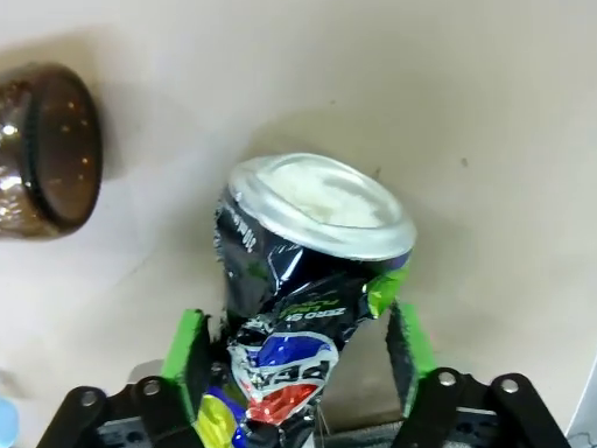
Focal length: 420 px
Question: How much more distant from the viewpoint is the point at x=141, y=137 than the dark can located at x=306, y=273 in cm?
Answer: 2.9

Question: Given the point at x=152, y=112 and the point at x=594, y=271, return the one farther from the camera.
Answer: point at x=594, y=271

Question: Depth order question: does the point at x=309, y=321 come after the point at x=576, y=400 going away from the camera?
Answer: no

Question: Find the distance between the point at x=282, y=433 and the camera. Use cm.
Answer: 13.9

Question: distance camera the point at x=196, y=196
Use cm.
Answer: 15.1

Question: Work out how far the dark can located at x=306, y=273 is from the point at x=309, y=321. Use cm.
Answer: 1.6

